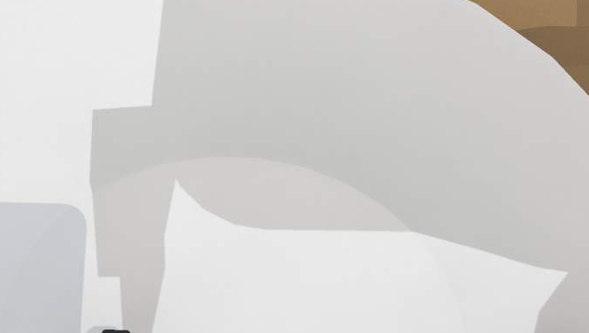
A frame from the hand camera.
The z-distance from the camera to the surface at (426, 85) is 123 millimetres.
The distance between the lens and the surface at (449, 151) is 131 millimetres.
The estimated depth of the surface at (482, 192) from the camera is 135 millimetres.
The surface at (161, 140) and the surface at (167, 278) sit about 40 millimetres from each other.
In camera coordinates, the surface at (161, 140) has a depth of 131 millimetres.
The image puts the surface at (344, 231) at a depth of 143 millimetres.
